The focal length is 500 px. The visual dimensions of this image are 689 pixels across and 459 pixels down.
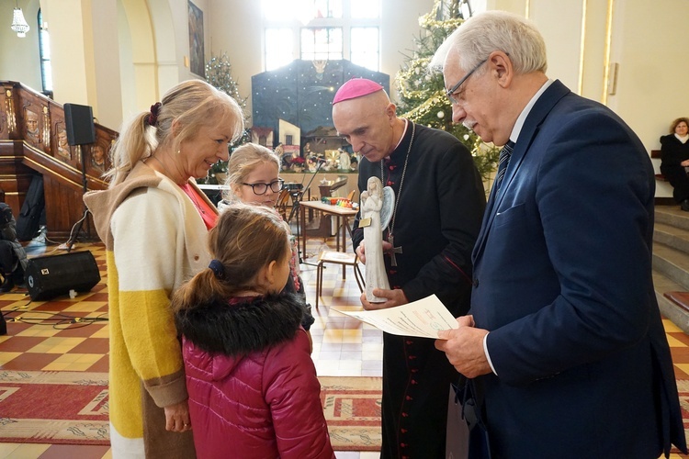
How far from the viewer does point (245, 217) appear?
137cm

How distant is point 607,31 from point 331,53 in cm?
1172

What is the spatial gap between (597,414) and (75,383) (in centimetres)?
342

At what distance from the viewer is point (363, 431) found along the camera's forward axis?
283 centimetres

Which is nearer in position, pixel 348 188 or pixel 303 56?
pixel 348 188

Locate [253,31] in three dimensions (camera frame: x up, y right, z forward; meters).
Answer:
(6.67, -3.08, 16.95)

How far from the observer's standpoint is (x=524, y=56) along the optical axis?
46.4 inches

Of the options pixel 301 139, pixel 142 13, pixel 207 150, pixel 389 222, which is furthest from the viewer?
pixel 301 139

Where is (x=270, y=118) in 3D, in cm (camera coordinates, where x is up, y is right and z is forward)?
(362, -242, 1644)

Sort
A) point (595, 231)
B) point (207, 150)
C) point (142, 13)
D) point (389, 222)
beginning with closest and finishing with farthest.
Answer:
point (595, 231), point (207, 150), point (389, 222), point (142, 13)

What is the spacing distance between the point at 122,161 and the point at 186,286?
0.51 m

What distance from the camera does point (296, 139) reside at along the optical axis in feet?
53.5

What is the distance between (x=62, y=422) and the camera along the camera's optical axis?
292 cm

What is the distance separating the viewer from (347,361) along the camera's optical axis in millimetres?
3797

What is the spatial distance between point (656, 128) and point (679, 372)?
194 inches

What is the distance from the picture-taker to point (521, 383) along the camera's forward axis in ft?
3.69

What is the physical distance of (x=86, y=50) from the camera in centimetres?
895

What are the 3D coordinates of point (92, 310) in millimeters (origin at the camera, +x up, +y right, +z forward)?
(-824, -2555, 5098)

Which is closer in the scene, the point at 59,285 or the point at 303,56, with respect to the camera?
the point at 59,285

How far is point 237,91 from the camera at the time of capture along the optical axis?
52.9 ft

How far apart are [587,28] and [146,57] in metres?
10.8

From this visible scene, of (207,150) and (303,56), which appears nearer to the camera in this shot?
(207,150)

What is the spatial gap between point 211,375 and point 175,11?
1398 centimetres
